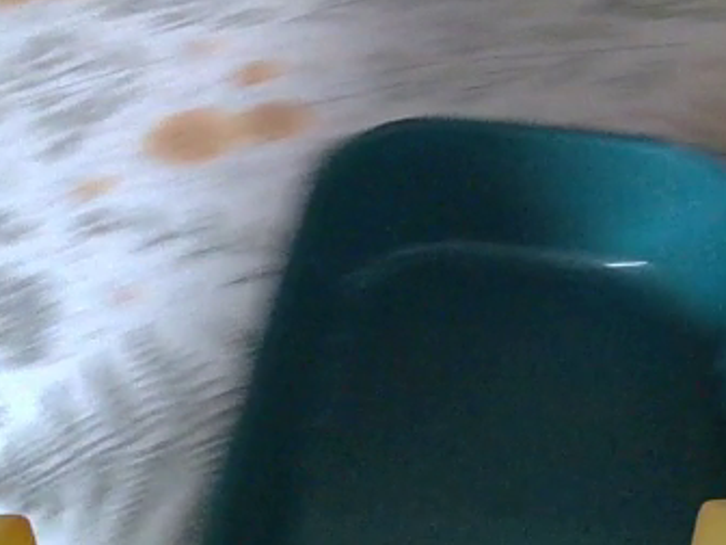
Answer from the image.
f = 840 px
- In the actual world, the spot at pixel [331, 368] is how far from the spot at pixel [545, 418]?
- I'd say 0.079 metres.
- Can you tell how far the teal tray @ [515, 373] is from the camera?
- Depth: 0.314 metres.
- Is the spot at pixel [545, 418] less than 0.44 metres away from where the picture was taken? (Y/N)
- Y
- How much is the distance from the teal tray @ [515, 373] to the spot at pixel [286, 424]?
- The distance is about 0.090 metres.
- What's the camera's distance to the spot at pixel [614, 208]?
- Roughly 0.321 metres from the viewpoint.
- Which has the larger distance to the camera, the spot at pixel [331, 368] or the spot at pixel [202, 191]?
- The more distant is the spot at pixel [202, 191].
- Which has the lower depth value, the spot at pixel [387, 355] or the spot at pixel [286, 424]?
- The closer one is the spot at pixel [286, 424].
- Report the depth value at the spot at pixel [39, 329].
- It's 0.337 metres away.
